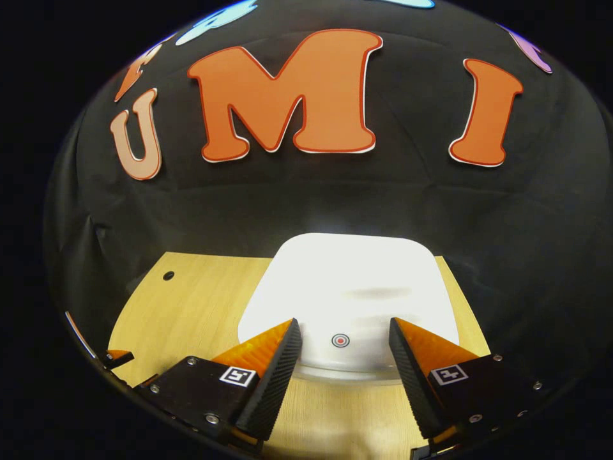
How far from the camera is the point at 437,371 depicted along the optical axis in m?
0.06

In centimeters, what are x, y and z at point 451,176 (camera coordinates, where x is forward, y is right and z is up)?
(33.3, 28.0, 13.0)

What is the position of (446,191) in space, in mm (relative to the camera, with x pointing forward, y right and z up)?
(359, 284, 98)

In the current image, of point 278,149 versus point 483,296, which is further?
point 483,296

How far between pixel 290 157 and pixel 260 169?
0.234 feet

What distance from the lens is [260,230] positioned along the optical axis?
1.749 feet

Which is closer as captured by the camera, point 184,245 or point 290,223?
point 290,223

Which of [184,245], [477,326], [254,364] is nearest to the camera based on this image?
[254,364]

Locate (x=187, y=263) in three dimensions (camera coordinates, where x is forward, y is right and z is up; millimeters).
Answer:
(638, -420, -117)

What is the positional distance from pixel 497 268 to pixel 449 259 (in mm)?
188

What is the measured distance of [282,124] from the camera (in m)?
0.33

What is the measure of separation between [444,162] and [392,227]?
20.9cm

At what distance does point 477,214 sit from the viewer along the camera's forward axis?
0.37 metres

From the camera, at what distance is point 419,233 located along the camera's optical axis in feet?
1.49

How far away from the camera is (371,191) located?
40.0 cm

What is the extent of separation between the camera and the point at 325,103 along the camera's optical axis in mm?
287

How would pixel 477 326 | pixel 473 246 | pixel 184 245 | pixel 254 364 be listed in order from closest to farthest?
1. pixel 254 364
2. pixel 477 326
3. pixel 473 246
4. pixel 184 245

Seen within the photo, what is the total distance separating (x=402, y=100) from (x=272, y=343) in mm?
394

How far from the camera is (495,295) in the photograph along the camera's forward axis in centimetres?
45.3

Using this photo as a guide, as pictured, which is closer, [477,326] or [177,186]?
[477,326]

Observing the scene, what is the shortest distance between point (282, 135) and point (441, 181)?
318 millimetres

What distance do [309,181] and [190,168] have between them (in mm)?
286

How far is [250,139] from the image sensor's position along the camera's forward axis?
13.98 inches
